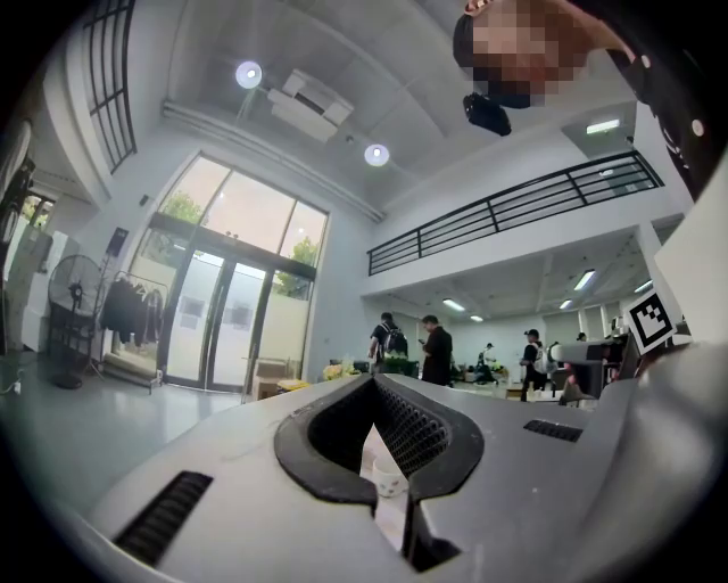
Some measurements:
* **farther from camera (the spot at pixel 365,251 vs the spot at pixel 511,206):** The spot at pixel 365,251.
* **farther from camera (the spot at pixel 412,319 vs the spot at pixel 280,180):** The spot at pixel 412,319.
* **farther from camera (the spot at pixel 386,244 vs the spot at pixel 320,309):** The spot at pixel 386,244.
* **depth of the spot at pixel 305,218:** 12 ft.
